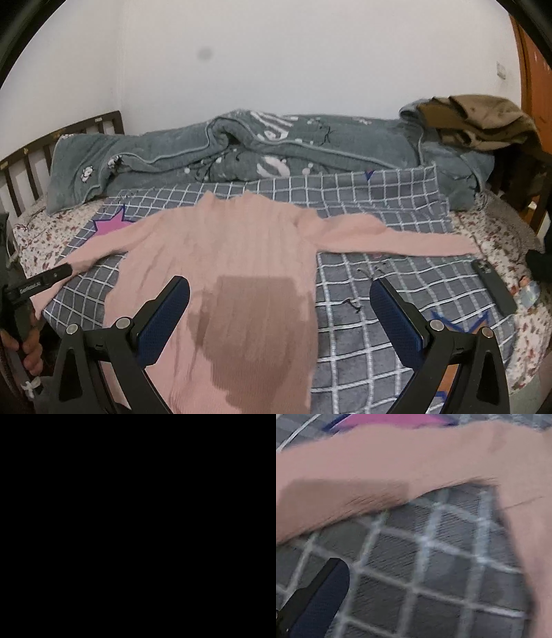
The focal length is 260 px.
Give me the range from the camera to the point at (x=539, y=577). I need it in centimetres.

18.8 cm

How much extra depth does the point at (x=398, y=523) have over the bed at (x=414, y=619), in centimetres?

3.4 cm

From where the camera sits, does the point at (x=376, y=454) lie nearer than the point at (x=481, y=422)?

yes

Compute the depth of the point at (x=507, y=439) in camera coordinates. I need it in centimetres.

32.1 cm

